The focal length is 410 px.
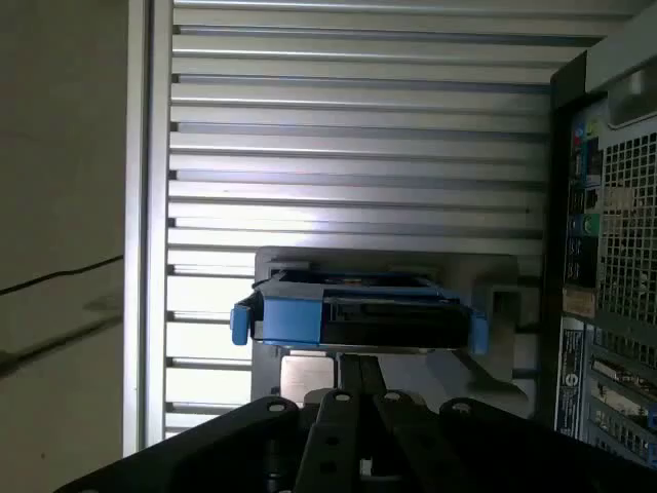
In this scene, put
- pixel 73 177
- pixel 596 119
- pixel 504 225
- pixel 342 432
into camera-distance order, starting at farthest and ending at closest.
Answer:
pixel 73 177 → pixel 504 225 → pixel 596 119 → pixel 342 432

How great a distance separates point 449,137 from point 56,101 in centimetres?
125.4

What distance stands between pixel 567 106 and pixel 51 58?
1.37 m

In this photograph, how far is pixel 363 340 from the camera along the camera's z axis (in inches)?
7.27

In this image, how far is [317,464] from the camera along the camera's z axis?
0.08 meters

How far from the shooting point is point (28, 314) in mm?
1170

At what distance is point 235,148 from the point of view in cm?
33.5

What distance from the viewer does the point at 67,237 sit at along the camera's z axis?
1.16m

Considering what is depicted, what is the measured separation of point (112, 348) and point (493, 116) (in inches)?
47.22

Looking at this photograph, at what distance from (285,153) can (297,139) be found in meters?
0.01

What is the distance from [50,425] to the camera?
1179 millimetres

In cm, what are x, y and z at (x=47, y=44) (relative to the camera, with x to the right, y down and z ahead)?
(-81.1, -59.6, 115.6)

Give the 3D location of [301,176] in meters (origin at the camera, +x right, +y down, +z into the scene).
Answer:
(-0.023, -0.062, 0.334)

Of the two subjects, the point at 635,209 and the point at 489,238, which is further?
the point at 489,238

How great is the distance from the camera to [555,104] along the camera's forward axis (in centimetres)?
31.1

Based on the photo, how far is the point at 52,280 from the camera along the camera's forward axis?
1168mm

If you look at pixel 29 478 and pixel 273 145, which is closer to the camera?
pixel 273 145
